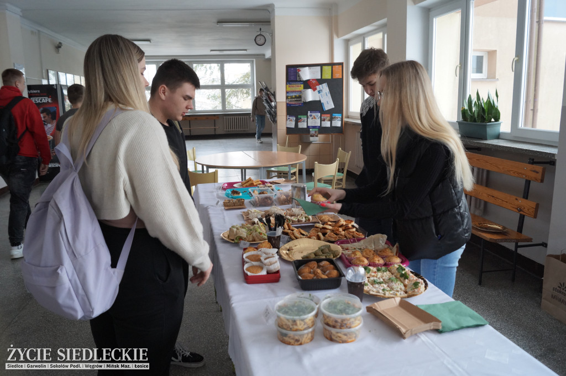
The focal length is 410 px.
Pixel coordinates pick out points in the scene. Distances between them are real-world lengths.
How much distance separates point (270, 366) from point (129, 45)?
3.41 ft

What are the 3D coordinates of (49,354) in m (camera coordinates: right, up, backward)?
(-1.38, -0.99, -2.42)

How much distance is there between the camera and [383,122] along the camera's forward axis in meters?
1.75

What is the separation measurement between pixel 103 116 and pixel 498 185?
3587mm

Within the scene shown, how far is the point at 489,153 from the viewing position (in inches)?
151

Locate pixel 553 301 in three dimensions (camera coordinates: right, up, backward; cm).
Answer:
(177, -74, -268)

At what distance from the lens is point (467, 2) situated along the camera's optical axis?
13.9ft

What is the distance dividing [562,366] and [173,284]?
2099 mm

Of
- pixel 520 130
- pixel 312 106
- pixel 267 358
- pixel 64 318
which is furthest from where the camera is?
pixel 312 106

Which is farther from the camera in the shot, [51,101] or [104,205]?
[51,101]

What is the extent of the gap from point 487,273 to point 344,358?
9.14ft

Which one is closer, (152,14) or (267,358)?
(267,358)

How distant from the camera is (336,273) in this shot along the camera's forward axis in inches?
57.9

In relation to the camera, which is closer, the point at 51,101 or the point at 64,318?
the point at 64,318

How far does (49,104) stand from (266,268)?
7251mm

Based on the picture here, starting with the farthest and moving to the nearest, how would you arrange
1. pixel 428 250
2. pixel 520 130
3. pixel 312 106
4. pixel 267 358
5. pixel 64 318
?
1. pixel 312 106
2. pixel 520 130
3. pixel 64 318
4. pixel 428 250
5. pixel 267 358

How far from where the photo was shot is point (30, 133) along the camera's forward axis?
152 inches

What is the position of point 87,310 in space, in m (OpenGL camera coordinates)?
(-0.56, -0.35, -1.16)

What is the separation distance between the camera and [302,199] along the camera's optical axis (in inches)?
82.3

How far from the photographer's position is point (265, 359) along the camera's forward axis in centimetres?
108

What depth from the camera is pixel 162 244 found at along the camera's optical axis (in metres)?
1.28

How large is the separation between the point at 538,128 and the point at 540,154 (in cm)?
56

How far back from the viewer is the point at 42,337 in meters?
2.59
